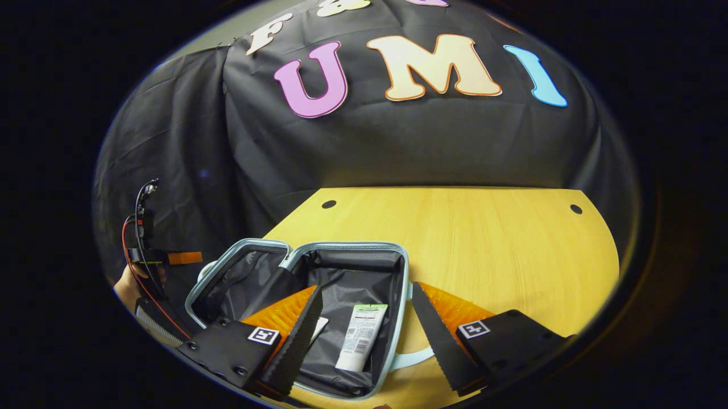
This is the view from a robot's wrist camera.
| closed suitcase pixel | No closed suitcase in this image. |
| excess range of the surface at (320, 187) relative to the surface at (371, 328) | 20.6 inches. |
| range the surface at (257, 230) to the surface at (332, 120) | 31.1 inches. |
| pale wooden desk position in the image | (455, 239) |
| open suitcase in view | Y. |
